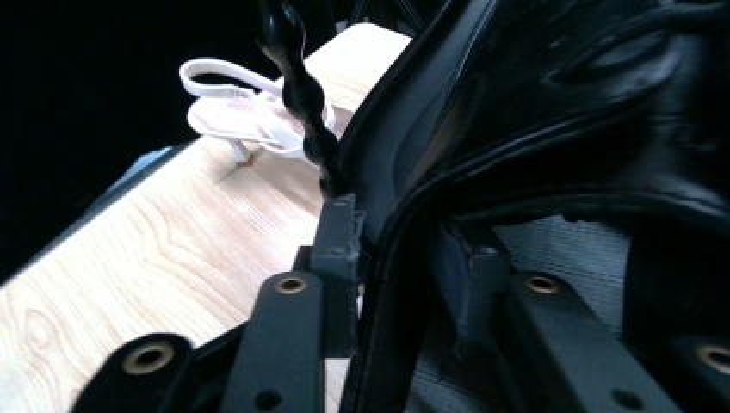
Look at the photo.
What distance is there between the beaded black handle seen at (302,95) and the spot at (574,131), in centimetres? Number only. 9.9
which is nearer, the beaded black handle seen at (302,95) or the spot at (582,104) spot at (582,104)
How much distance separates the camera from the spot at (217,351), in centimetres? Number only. 6.3
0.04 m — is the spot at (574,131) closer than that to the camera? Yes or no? no
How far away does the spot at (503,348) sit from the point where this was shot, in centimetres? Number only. 7.0
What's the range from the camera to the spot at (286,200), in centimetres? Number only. 34.4
